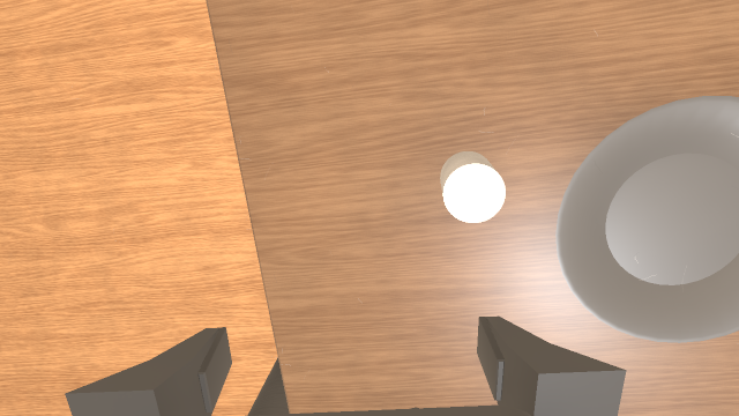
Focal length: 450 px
Of the spot at pixel [1, 386] and the plate at [658, 223], the shallower in depth is the plate at [658, 223].
Between the cylinder at [471, 187] and the spot at pixel [222, 222], the nearer to the camera turns out to be the cylinder at [471, 187].
The z-distance from the camera to the spot at pixel [8, 110] is 1027 millimetres.
Looking through the camera, the spot at pixel [714, 185] is about 263 millimetres away.
